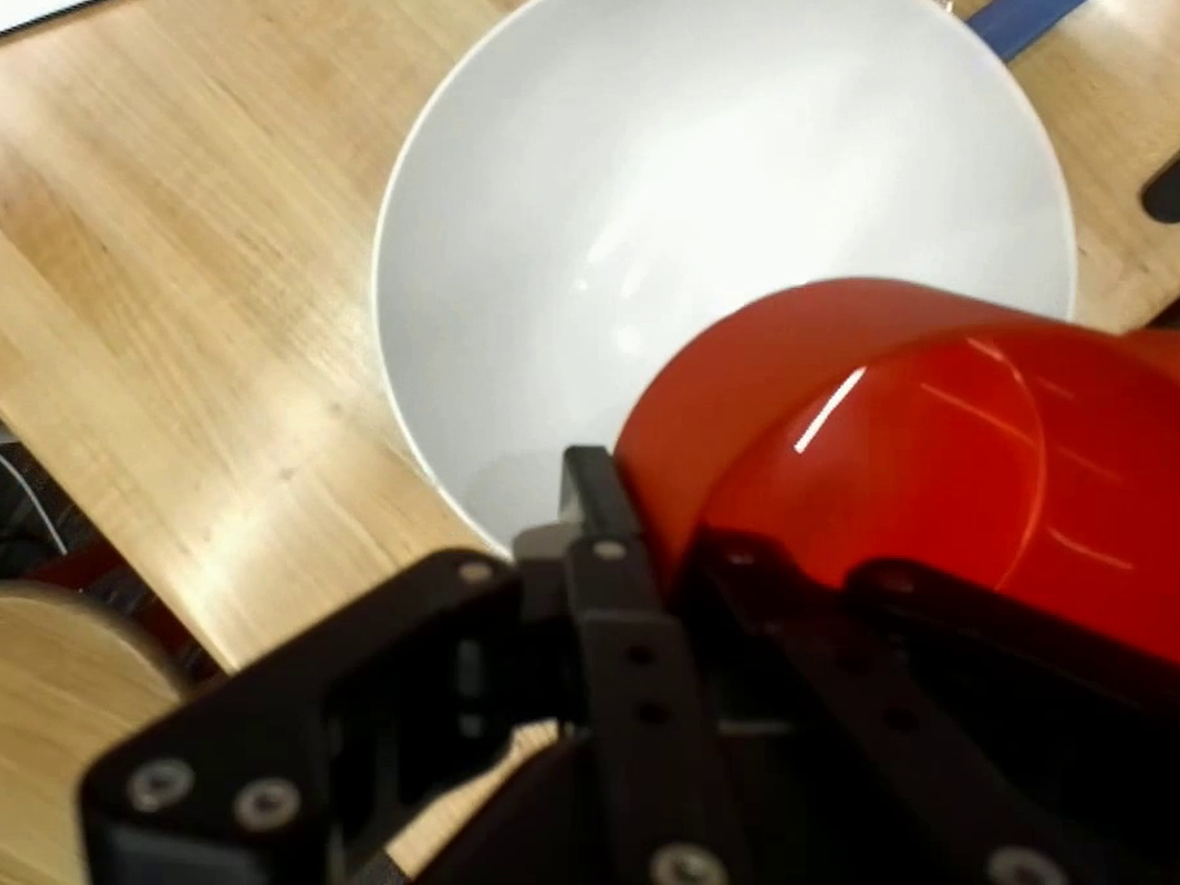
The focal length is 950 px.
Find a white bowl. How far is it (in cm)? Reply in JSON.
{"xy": [727, 130], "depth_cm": 29.3}
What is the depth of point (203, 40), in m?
0.340
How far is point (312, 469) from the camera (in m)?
0.346
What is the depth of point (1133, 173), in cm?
29.7
